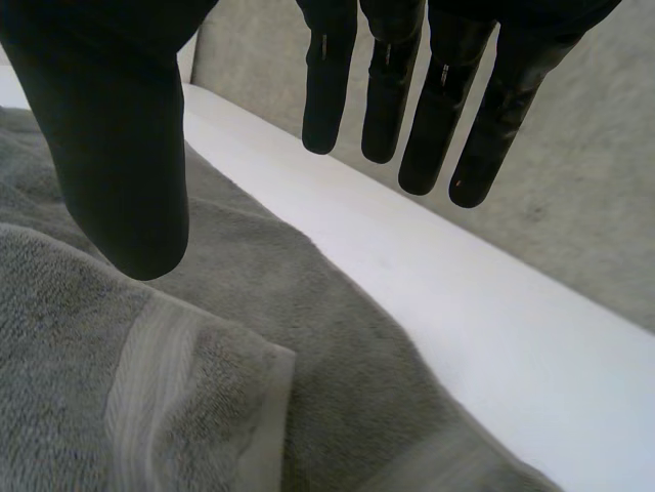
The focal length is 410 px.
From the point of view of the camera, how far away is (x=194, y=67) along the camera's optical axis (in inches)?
36.71

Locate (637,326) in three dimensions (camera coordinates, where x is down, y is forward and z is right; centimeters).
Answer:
(11.4, 54.3, 42.6)

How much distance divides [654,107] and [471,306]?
33.0 centimetres

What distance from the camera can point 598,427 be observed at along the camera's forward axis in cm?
38.1

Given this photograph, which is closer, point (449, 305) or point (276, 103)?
point (449, 305)

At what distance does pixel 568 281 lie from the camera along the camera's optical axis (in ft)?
1.908

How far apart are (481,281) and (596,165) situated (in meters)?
0.217

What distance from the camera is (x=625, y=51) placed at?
48.9 centimetres

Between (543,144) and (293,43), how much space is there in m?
0.486

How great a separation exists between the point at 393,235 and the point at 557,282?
251mm

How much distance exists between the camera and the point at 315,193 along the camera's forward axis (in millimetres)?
623

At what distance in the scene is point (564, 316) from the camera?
51.6 centimetres

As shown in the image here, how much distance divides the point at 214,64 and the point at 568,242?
2.590ft

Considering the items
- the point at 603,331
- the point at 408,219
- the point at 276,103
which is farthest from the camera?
the point at 276,103

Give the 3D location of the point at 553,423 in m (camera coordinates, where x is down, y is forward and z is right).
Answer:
(0.171, 0.377, 0.217)

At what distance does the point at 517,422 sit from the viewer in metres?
0.371

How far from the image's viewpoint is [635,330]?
0.530 meters

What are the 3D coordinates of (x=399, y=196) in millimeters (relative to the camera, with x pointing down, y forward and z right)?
(-79, 692, 130)

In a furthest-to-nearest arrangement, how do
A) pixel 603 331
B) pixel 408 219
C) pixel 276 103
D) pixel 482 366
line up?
1. pixel 276 103
2. pixel 408 219
3. pixel 603 331
4. pixel 482 366

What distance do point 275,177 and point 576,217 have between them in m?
0.439

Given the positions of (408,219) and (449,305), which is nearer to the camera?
(449,305)

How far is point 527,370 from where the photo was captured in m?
0.424

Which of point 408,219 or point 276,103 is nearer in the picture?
point 408,219
